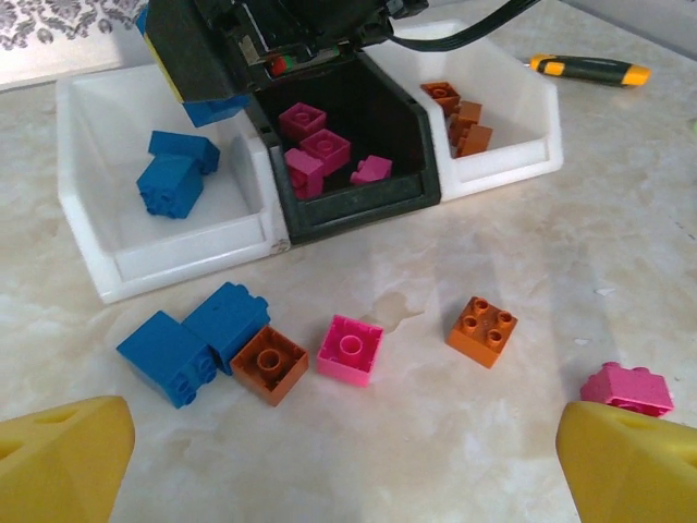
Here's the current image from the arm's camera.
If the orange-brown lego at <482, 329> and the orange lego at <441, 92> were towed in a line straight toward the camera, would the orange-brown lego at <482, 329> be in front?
yes
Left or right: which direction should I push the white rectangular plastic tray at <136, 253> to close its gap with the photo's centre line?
right
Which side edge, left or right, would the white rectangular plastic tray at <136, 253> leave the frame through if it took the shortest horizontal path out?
left
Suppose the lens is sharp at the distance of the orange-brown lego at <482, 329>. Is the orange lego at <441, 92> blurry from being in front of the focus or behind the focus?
behind the focus
